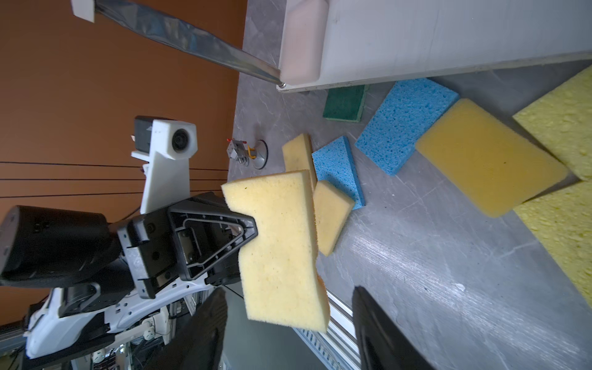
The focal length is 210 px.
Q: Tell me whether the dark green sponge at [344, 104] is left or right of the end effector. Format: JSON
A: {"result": "right"}
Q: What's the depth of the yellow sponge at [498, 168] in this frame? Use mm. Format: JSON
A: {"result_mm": 213}
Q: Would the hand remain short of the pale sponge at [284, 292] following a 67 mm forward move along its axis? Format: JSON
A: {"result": false}
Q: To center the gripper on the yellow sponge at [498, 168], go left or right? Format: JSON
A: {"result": "right"}
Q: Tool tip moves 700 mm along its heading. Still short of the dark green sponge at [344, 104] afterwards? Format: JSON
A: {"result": false}
